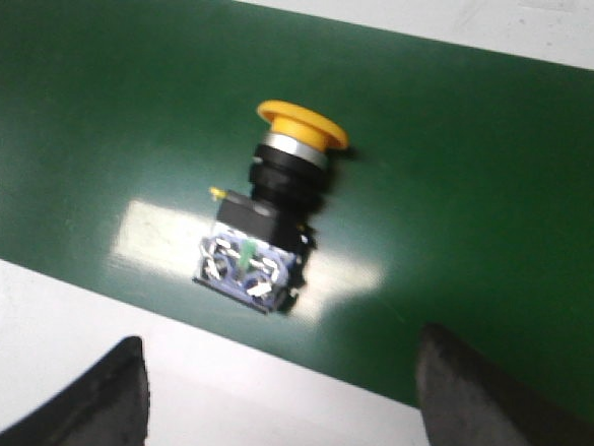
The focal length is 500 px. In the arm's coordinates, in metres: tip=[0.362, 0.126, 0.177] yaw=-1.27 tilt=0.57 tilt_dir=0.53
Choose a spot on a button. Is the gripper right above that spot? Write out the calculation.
Button: pixel (265, 229)
Going straight down, the gripper lands at: (322, 352)
Error right in the image ~ -0.018 m
Error up in the image ~ 0.049 m
Image right, in the arm's axes = (cos(yaw), sin(yaw)) = (cos(-1.27), sin(-1.27)) = (0.296, -0.955)
Image up, in the arm's axes = (-sin(yaw), cos(yaw)) = (0.955, 0.296)
Move = error right * image right + error up * image up = -0.018 * (0.296, -0.955) + 0.049 * (0.955, 0.296) = (0.041, 0.032) m
New position = tip + move = (0.362, 0.126) + (0.041, 0.032) = (0.403, 0.158) m
Length of the move = sqrt(0.041**2 + 0.032**2) = 0.052 m
Lined up (within 0.02 m)? 0.052 >= 0.02, so no
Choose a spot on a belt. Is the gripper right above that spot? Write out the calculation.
Belt: pixel (76, 121)
Going straight down, the gripper lands at: (322, 352)
Error right in the image ~ -0.116 m
Error up in the image ~ 0.112 m
Image right, in the arm's axes = (cos(yaw), sin(yaw)) = (cos(-1.27), sin(-1.27)) = (0.296, -0.955)
Image up, in the arm's axes = (-sin(yaw), cos(yaw)) = (0.955, 0.296)
Move = error right * image right + error up * image up = -0.116 * (0.296, -0.955) + 0.112 * (0.955, 0.296) = (0.073, 0.144) m
New position = tip + move = (0.362, 0.126) + (0.073, 0.144) = (0.435, 0.270) m
Length of the move = sqrt(0.073**2 + 0.144**2) = 0.161 m
Lined up (within 0.02 m)? 0.161 >= 0.02, so no
